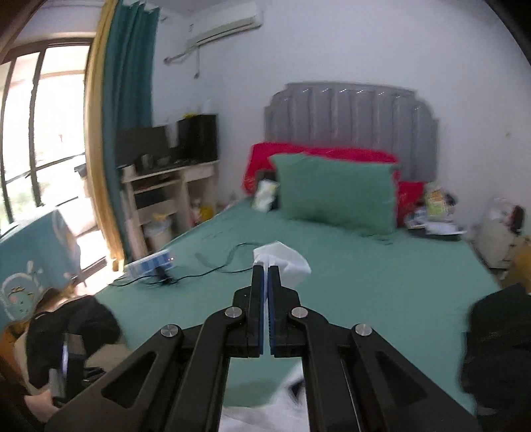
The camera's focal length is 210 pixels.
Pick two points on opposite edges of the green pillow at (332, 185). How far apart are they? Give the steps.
Real size ≈ 31.2 cm
Edge pixels: (328, 224), (336, 160)
Size in pixels = √((336 − 328)² + (224 − 160)²) = 64 px
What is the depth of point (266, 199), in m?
1.186
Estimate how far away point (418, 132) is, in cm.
105.8
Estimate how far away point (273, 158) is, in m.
1.119
